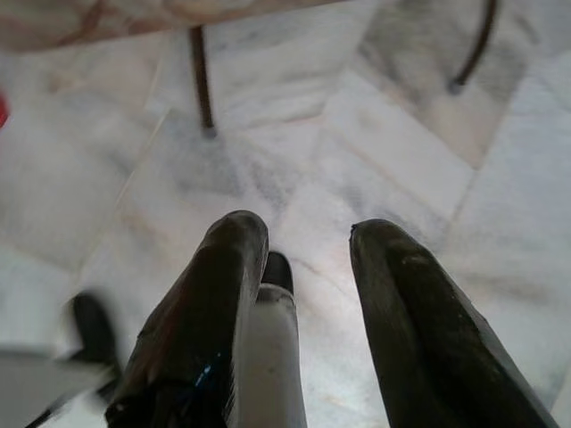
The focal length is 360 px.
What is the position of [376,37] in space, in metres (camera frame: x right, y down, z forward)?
(0.179, -0.328, 0.683)

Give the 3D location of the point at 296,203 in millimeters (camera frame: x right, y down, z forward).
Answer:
(25, -12, 658)

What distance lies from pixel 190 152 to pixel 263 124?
14.2cm

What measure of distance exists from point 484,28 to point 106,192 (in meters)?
0.683

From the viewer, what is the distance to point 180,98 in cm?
65.9

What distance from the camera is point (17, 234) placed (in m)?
0.630

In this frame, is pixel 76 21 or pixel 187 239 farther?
pixel 187 239

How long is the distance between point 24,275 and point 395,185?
67.7cm

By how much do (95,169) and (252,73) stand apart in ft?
1.098

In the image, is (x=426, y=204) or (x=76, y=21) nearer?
(x=76, y=21)

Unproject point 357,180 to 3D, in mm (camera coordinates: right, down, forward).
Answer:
(137, -55, 665)

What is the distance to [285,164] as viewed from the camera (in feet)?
2.168

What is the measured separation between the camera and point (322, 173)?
0.663 metres

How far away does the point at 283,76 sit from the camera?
67.1cm

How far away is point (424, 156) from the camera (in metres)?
0.673

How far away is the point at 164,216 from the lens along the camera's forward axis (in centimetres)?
64.6

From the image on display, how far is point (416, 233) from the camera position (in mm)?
663

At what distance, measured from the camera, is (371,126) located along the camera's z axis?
26.46 inches

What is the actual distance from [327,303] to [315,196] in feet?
0.639

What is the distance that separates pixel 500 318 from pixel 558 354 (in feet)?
0.421
